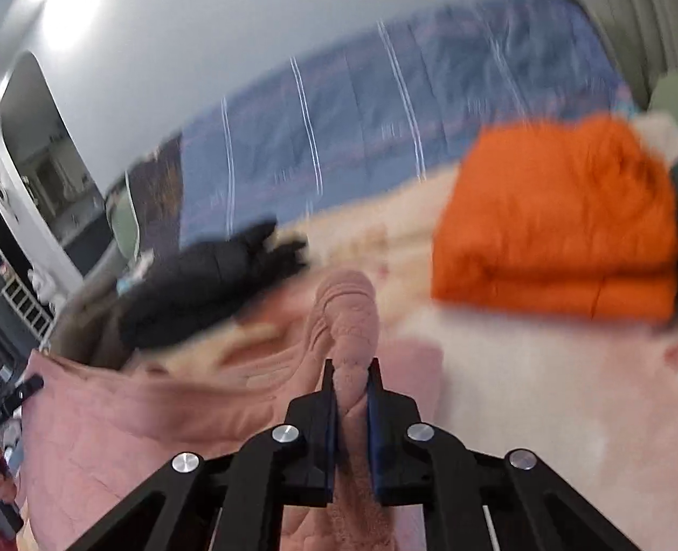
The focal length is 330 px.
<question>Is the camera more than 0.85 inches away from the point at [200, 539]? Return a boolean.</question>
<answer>True</answer>
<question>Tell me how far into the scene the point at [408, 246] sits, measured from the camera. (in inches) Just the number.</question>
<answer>19.0</answer>
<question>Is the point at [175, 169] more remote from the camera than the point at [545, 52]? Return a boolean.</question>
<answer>True</answer>
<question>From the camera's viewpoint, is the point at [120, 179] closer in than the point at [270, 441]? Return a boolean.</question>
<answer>False</answer>
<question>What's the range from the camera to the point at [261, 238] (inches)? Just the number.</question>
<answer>20.4</answer>
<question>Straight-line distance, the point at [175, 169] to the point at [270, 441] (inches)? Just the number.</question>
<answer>54.9</answer>
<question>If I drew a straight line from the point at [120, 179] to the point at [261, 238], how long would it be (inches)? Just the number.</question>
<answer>54.0</answer>
